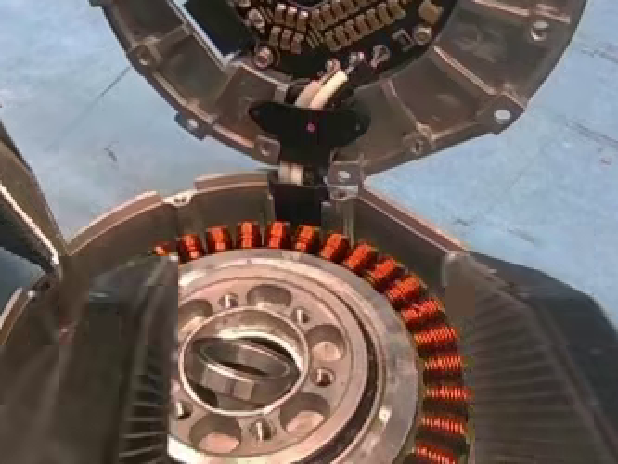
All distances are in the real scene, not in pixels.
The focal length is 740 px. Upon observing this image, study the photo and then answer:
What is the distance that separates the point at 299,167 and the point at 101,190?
3.33 inches

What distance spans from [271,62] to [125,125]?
101 mm

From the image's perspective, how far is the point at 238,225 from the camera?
163mm

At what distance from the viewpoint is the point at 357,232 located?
0.532ft

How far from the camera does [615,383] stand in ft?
0.228

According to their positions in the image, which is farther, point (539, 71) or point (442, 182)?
point (442, 182)

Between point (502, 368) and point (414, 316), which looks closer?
point (502, 368)

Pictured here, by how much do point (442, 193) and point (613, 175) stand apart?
0.150ft

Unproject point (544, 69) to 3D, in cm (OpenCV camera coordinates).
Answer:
(4.1, -2.9, 13.3)

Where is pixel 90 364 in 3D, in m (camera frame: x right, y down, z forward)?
(-0.021, 0.013, 0.070)

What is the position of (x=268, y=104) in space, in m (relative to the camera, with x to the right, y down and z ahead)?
(-0.008, -0.026, 0.152)

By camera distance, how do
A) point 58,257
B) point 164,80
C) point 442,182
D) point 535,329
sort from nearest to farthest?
point 535,329 → point 58,257 → point 164,80 → point 442,182

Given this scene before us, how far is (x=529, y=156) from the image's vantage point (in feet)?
0.708

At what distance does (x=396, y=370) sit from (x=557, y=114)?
126 mm

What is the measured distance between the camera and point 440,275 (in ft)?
0.493

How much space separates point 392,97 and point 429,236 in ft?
0.095

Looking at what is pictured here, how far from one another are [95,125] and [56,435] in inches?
7.58

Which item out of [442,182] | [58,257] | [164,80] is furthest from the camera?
[442,182]

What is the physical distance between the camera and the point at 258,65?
0.499 feet

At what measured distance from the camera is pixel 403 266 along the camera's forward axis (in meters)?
0.156

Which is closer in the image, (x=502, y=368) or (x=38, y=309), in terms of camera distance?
(x=502, y=368)

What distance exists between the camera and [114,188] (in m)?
0.219

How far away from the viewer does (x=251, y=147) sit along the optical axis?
162mm
